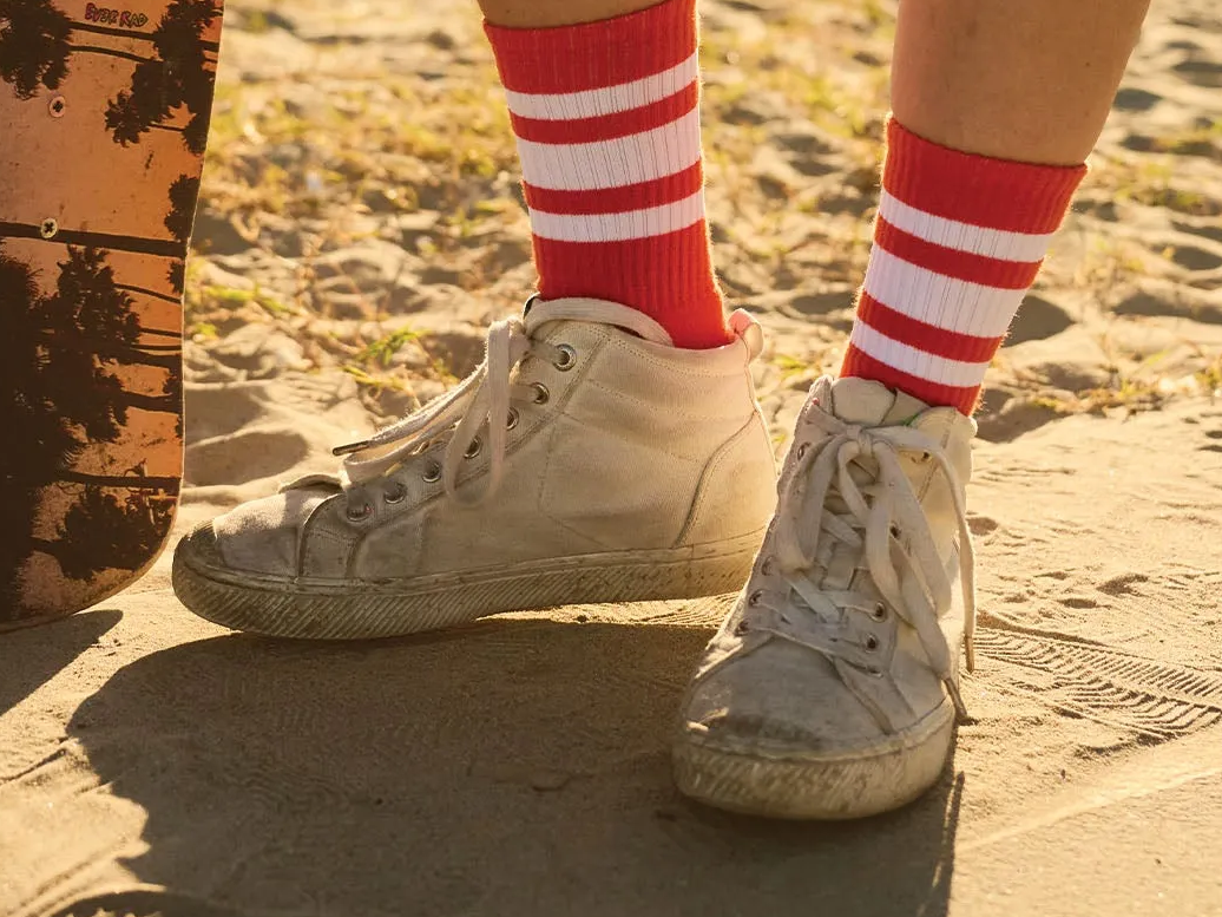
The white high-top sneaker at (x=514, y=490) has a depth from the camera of 1.26m.
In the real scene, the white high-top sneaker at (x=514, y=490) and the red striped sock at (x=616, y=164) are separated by 0.16m, point to point.
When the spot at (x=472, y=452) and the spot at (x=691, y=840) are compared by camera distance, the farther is the spot at (x=472, y=452).
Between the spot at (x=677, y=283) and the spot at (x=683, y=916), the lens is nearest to the spot at (x=683, y=916).
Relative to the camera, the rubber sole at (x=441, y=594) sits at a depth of 1.24m.
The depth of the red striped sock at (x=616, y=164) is 1.26m.
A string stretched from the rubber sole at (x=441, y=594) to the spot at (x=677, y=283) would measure 0.18m.
